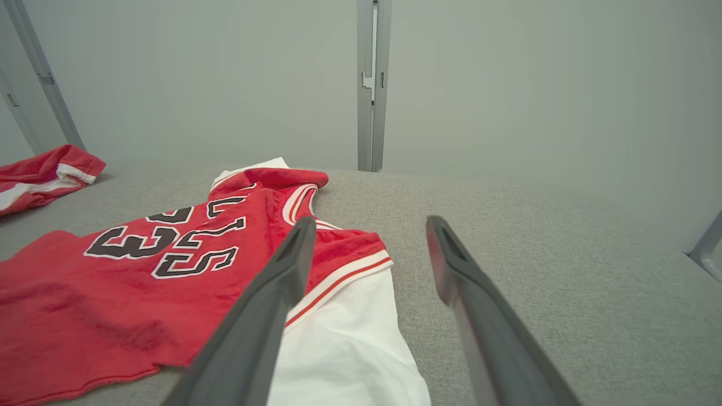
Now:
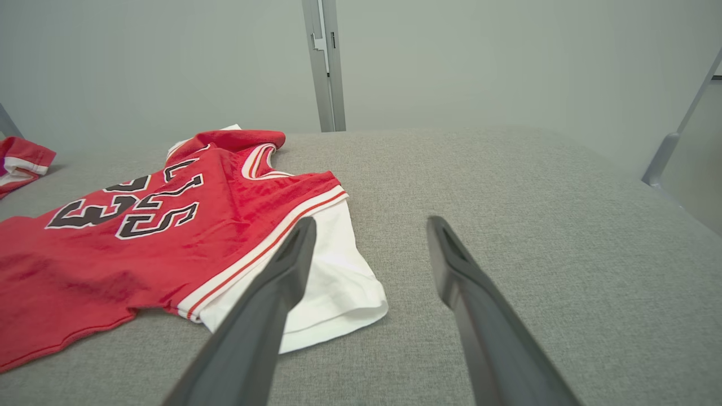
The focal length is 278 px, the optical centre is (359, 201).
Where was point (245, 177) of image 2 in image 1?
[286, 220]
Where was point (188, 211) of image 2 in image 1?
[227, 255]
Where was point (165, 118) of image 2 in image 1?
[211, 134]
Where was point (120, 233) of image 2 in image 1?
[157, 272]
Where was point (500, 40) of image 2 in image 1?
[553, 96]
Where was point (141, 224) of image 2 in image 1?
[178, 264]
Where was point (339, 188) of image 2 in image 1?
[384, 253]
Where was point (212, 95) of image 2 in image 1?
[259, 118]
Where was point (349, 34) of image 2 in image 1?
[399, 76]
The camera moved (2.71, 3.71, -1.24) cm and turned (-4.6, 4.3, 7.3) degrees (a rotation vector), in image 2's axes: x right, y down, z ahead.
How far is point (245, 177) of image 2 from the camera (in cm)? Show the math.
In image 1: (286, 220)
Lens distortion: small
Corrected for the turn = (286, 220) rotated by (4.6, -4.3, -7.3) degrees = (265, 209)
Disparity in y = 209 - 177 = 32 px
Pixels from centre = 209 - 201 = 8 px
Depth = (focal length * move down - pixels from centre * move ahead) / disparity = (278 * 3.71 - 8 * (-1.24)) / 32 = (1031.38 - (-9.92)) / 32 = 1041.3 / 32 = 32.5 cm
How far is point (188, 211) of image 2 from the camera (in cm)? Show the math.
In image 1: (227, 255)
Lens distortion: small
Corrected for the turn = (227, 255) rotated by (4.6, -4.3, -7.3) degrees = (210, 252)
Disparity in y = 252 - 211 = 41 px
Pixels from centre = 252 - 201 = 51 px
Depth = (focal length * move down - pixels from centre * move ahead) / disparity = (278 * 3.71 - 51 * (-1.24)) / 41 = (1031.38 - (-63.24)) / 41 = 1094.62 / 41 = 26.7 cm
